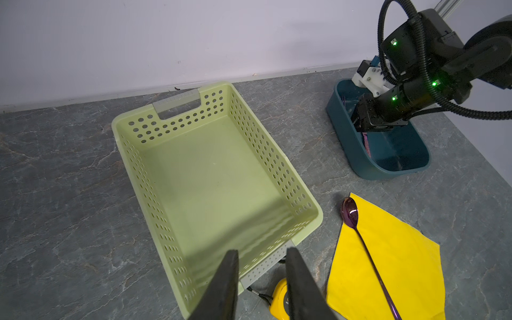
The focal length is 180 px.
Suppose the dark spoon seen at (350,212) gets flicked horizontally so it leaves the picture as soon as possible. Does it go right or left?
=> Right.
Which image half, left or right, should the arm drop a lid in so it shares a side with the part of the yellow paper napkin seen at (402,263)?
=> Right.
